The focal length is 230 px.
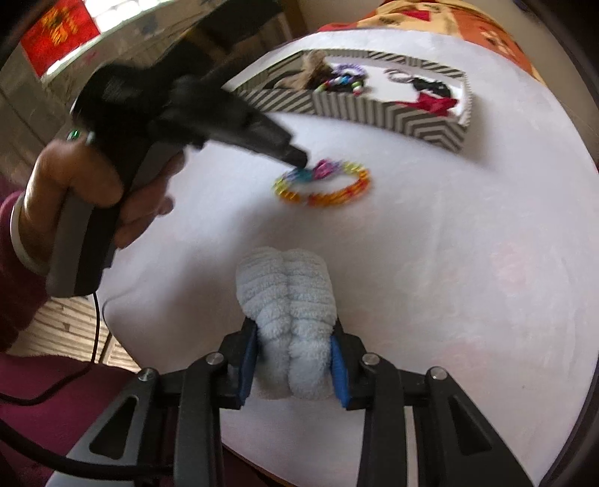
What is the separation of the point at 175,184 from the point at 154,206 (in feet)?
0.587

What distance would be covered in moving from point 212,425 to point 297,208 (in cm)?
17.4

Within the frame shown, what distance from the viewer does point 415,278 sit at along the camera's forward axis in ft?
0.473

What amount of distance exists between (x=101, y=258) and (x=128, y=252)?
16.5cm

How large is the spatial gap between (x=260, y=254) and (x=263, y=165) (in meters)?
0.147

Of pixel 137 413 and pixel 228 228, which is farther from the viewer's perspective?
pixel 228 228

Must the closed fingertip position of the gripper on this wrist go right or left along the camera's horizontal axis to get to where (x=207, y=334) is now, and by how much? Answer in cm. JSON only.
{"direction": "left", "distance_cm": 6.7}

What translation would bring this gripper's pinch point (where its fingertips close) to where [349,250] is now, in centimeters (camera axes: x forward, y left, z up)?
(3.8, -4.3, 4.0)

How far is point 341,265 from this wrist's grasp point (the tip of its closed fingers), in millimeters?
59

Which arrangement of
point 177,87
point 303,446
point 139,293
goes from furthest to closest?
point 139,293 → point 303,446 → point 177,87

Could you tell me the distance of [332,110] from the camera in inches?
9.13

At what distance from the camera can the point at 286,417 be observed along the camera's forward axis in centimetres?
12.7

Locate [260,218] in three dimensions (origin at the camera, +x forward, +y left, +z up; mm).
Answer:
(201, 26, 33)

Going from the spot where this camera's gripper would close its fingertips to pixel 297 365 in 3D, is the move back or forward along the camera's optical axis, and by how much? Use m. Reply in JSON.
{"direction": "back", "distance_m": 0.040}

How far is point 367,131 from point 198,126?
0.202 m

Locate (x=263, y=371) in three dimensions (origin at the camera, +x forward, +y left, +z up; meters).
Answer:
(0.095, 0.012, -0.053)

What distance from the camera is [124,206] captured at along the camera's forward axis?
10.3 centimetres

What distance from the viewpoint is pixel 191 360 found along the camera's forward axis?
16.1cm

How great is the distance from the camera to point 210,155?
0.893 ft

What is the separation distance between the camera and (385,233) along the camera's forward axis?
16.5 cm

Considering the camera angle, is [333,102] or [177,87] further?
[333,102]

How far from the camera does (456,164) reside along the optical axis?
0.171m

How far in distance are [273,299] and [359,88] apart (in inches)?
11.69

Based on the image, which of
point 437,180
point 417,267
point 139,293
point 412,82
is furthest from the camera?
point 412,82

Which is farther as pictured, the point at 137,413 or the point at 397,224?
the point at 397,224

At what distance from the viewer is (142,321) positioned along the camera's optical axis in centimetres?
19.1

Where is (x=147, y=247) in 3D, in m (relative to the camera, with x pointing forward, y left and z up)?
(0.232, 0.166, 0.010)
